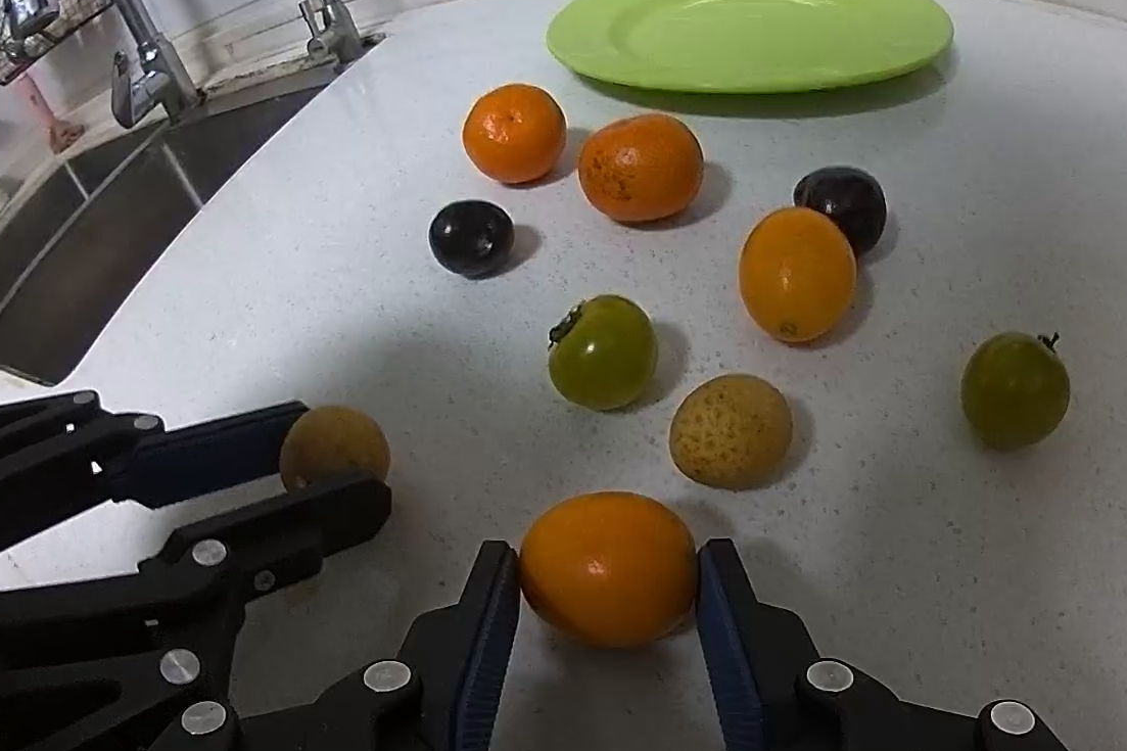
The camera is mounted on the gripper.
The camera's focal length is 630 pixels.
If this photo were turned upside down, which would then appear lower in it: the orange fruit at (605, 563) or the tan fruit at (730, 429)? The tan fruit.
With a gradient filter shading the lower part of the frame, which of the orange fruit at (605, 563) or the tan fruit at (730, 429) receives heavier shading? The orange fruit.
